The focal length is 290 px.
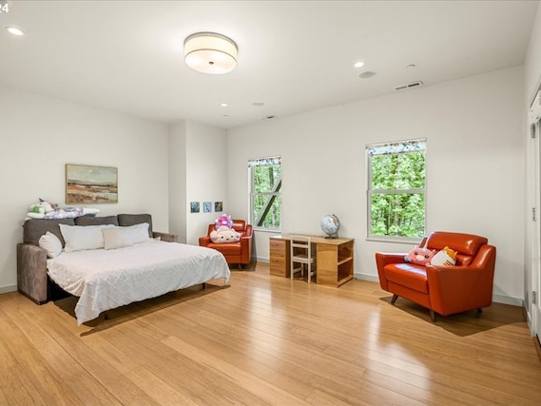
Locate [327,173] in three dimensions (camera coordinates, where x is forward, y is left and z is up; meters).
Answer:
(5.05, -1.00, 0.52)

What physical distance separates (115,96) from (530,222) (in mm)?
5577

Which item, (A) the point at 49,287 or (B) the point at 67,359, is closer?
(B) the point at 67,359

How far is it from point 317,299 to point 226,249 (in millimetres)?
2105

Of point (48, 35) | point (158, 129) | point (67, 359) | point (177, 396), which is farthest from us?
point (158, 129)

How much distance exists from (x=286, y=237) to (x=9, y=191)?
419cm

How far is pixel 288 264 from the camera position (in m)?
4.97

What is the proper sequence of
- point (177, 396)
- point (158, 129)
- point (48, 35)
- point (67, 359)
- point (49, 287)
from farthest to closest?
point (158, 129) → point (49, 287) → point (48, 35) → point (67, 359) → point (177, 396)

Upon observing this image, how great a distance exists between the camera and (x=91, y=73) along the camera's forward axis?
11.8 ft

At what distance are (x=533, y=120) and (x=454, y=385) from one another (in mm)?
2446

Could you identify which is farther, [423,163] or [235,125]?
[235,125]

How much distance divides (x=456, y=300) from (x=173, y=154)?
532 cm

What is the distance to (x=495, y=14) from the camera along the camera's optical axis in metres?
2.50

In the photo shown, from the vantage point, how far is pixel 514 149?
3478 millimetres

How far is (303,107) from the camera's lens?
5.05 meters

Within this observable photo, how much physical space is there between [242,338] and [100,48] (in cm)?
329

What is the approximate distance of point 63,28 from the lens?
8.66ft

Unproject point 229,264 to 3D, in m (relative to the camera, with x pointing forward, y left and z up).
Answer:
(5.61, 0.80, -1.21)

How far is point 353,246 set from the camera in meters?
4.76

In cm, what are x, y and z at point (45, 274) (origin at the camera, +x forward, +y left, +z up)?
(354, 279, -88)

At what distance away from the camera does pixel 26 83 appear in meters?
3.88

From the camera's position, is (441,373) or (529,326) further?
(529,326)

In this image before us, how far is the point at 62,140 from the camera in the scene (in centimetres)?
454
